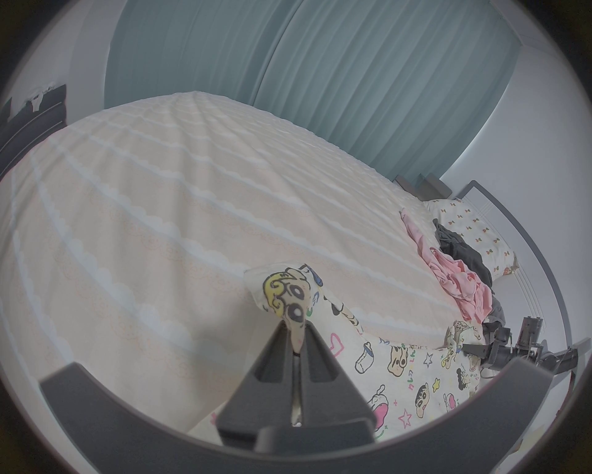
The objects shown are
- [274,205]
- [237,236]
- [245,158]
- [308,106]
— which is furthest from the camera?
[308,106]

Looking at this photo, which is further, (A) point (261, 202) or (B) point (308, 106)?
(B) point (308, 106)

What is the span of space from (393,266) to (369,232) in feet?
0.28

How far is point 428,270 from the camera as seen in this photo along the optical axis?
35.3 cm

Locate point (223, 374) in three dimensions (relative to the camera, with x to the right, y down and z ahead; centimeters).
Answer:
(-5.1, 9.7, 8.5)

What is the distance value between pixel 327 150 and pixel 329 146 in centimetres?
13.1

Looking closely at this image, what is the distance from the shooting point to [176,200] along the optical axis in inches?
6.51

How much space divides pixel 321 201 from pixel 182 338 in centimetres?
29.8

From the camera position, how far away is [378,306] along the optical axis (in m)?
0.20

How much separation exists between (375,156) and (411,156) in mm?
374

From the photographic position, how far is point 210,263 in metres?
0.14

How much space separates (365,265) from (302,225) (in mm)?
120

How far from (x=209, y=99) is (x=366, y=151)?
3.575ft

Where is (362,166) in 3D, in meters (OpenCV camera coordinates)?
(0.360, -0.381, 0.776)

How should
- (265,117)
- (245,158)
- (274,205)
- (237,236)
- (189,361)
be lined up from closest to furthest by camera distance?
(189,361), (237,236), (274,205), (245,158), (265,117)

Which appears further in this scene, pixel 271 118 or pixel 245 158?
pixel 271 118

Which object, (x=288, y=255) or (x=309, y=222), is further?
(x=309, y=222)

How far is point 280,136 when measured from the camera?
505mm

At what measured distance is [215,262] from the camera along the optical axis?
144 millimetres

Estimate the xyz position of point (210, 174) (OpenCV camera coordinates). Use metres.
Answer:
(-0.133, -0.099, 0.222)

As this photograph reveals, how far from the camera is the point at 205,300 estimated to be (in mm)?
118

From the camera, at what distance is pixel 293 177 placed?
0.33 meters

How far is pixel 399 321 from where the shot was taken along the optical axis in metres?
0.19
